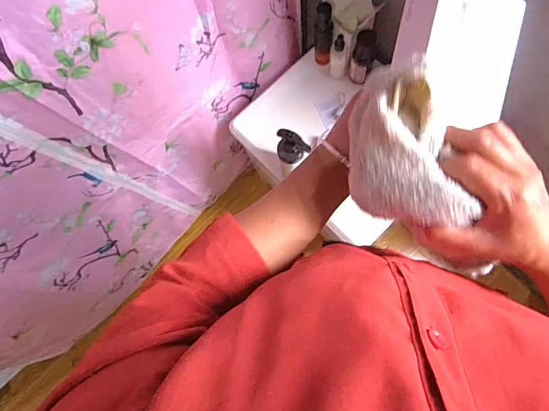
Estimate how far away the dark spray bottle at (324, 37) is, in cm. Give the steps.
Opposite edges: (325, 0), (321, 66)
True size: about 15.4 cm
Size in pixels = sqrt((325 - 321)^2 + (66 - 0)^2) = 66 px
Focal length: about 390 px
Depth = focal length * true size / size in pixels = 390 * 15.4 / 66 = 91.0 cm
